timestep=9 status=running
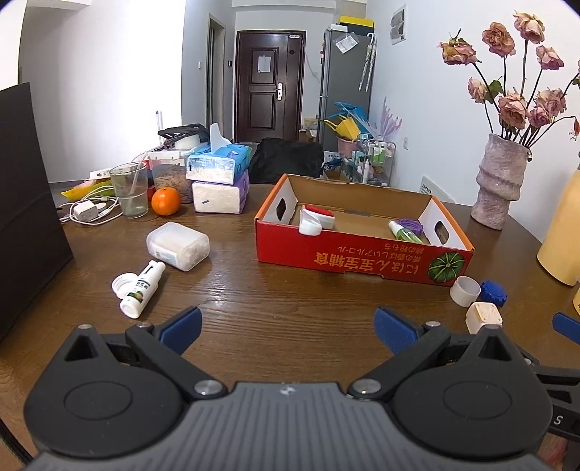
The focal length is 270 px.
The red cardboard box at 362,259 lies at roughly 0.37 m from the camera.
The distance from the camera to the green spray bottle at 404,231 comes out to 0.46 m.
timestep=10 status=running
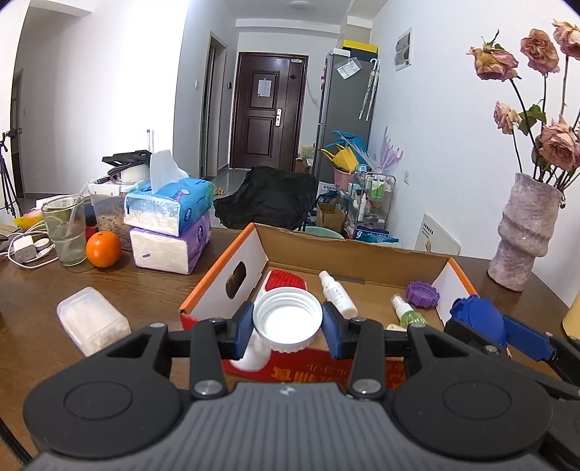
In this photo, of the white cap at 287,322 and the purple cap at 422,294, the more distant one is the purple cap.
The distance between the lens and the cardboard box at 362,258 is 0.41 m.
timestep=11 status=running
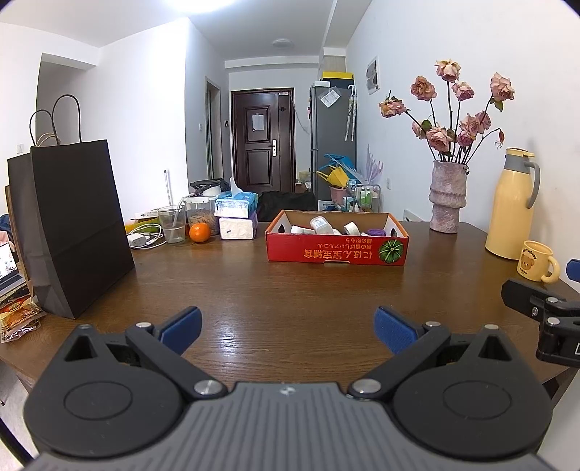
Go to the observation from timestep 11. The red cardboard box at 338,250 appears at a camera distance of 0.61 m.
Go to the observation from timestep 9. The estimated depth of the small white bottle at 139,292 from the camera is 0.30 m.
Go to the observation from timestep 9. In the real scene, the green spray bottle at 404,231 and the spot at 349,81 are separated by 2.82 m, point to point.
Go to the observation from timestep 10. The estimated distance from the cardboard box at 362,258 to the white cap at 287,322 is 0.30 m.
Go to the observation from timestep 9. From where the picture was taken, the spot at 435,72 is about 1.25 m away.
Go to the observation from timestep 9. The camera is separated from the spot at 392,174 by 2.06 m.
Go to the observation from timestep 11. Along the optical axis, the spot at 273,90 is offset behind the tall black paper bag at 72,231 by 4.05 m.
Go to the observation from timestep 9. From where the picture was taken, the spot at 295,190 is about 0.58 m away.
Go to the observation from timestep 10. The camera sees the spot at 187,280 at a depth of 0.39 m.
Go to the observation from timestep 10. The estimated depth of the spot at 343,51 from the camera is 2.34 m.
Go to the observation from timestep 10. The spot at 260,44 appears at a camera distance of 3.64 m.
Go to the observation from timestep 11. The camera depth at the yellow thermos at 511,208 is 0.56 m.
